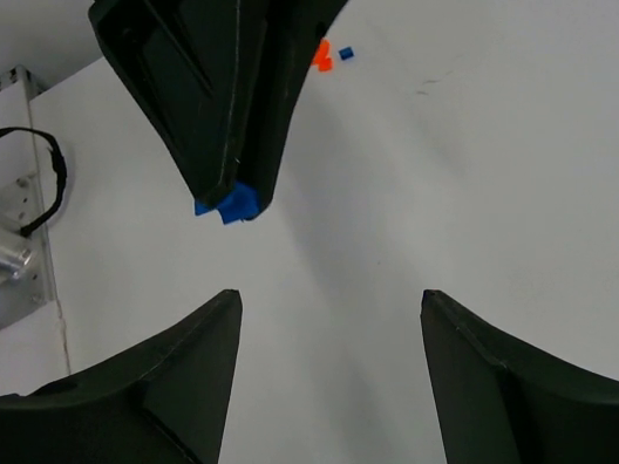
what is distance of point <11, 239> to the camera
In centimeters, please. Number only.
54.5
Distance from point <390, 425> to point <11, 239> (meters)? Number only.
0.468
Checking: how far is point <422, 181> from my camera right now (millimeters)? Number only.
446
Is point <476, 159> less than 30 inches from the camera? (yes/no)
Yes.
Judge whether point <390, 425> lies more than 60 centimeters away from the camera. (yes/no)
No.
